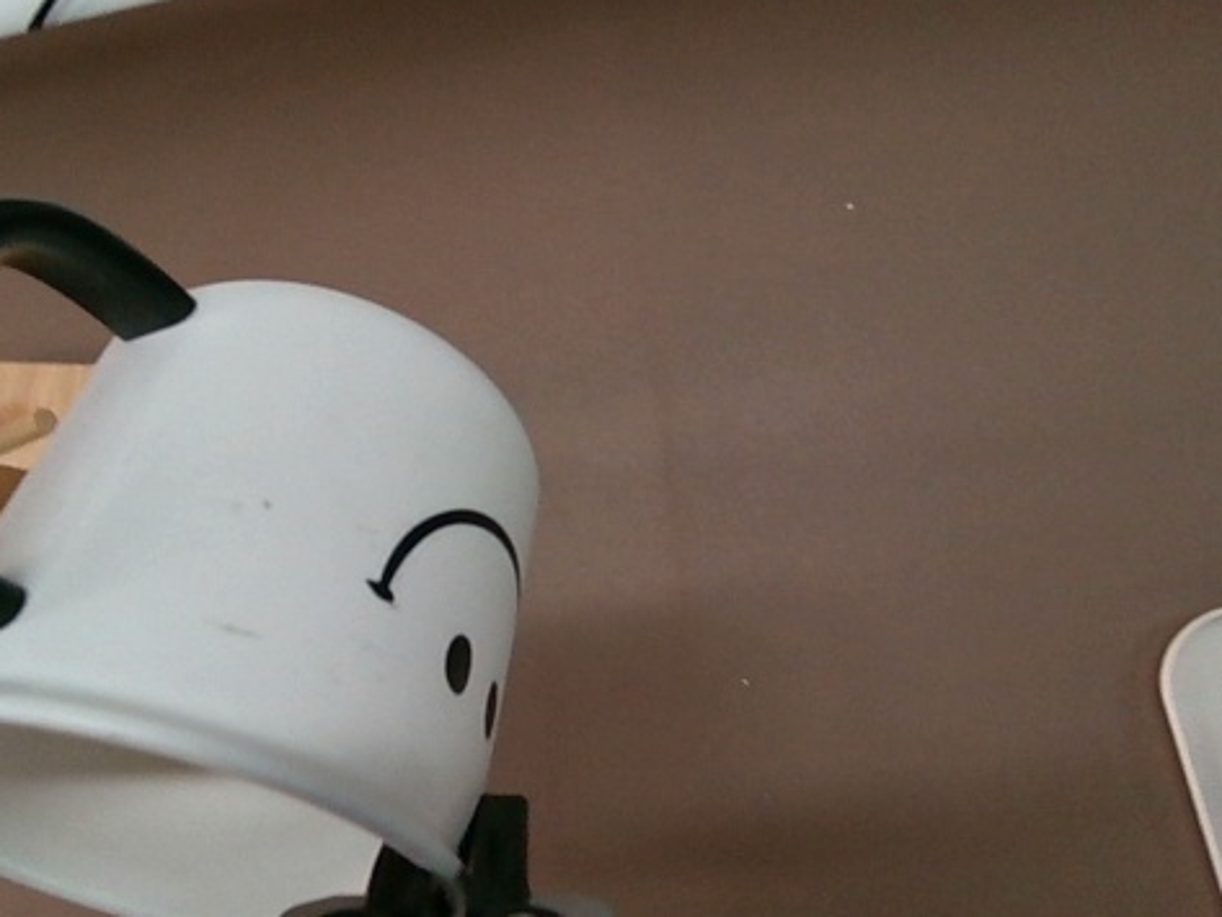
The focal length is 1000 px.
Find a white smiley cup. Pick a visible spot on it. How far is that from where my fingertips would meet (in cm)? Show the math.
Where the fingertips would meet: pixel (461, 854), depth: about 16.4 cm
White smiley cup: pixel (210, 678), depth: about 11.2 cm
Forward = object depth - fingertip depth = 11.2 - 16.4 = -5.2 cm
Right of the fingertips: about -2.5 cm
Down from the fingertips: about -4.0 cm
Distance = sqrt(forward^2 + right^2 + down^2) = sqrt((-5.2)^2 + (-2.5)^2 + (-4.0)^2) = 7.0 cm
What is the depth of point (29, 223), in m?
0.12
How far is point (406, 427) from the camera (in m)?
0.15
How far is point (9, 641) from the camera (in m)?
0.11
